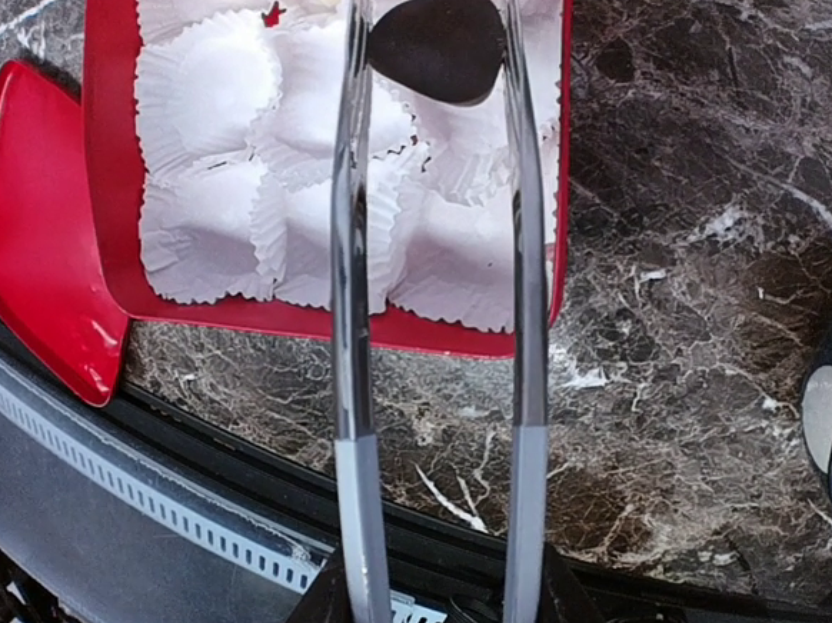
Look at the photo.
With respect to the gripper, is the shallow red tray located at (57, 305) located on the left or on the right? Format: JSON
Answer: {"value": "left"}
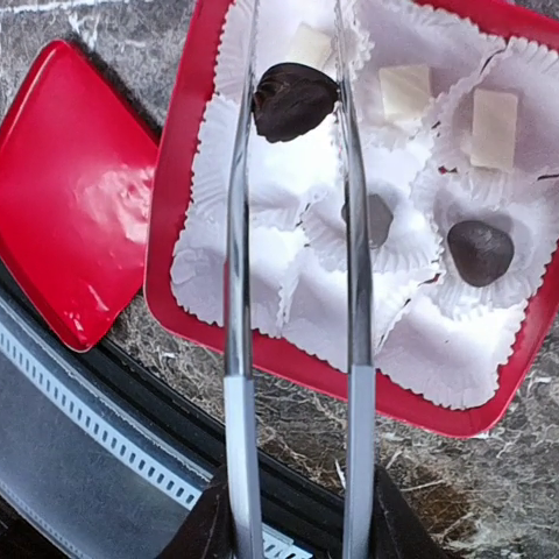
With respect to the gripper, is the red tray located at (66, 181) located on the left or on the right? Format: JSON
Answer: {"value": "left"}
